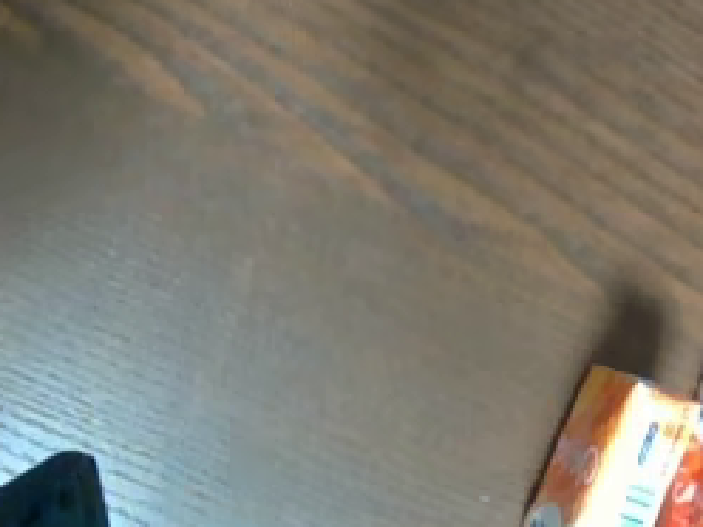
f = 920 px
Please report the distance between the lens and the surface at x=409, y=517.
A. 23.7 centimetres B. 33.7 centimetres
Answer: B. 33.7 centimetres
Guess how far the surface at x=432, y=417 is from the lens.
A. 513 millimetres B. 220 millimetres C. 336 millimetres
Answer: C. 336 millimetres
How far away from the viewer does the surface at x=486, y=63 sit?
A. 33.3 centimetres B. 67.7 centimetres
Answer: A. 33.3 centimetres
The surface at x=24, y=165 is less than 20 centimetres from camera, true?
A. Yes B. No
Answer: B. No
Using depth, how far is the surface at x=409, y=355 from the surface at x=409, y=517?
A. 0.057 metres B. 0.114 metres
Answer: A. 0.057 metres
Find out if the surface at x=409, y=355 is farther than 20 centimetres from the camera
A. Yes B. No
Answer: A. Yes
